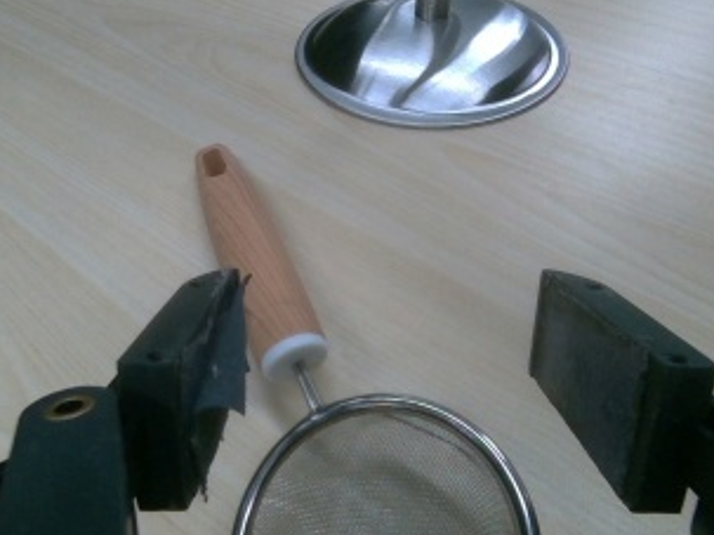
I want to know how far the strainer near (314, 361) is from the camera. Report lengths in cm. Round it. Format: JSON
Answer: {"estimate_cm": 15}
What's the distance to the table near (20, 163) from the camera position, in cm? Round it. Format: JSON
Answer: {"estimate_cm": 24}
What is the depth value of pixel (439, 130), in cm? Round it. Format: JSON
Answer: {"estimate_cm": 24}
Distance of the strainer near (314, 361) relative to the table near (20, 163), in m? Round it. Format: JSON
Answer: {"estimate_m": 0.19}
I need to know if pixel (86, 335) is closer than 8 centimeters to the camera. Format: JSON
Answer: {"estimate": false}
